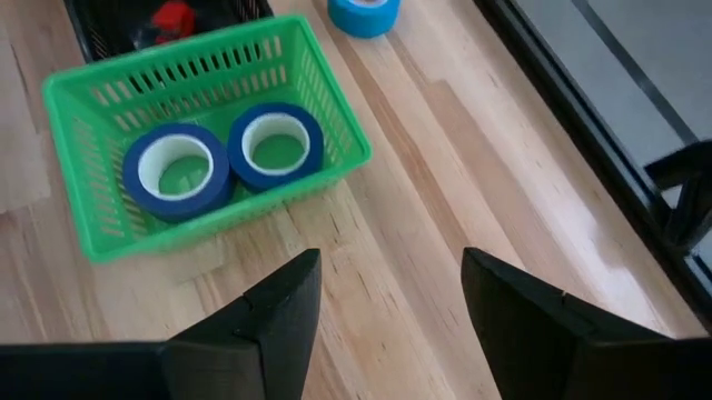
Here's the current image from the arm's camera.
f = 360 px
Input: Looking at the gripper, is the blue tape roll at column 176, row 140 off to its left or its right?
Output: left
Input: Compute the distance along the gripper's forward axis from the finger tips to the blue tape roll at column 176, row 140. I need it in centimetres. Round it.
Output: approx. 13 cm
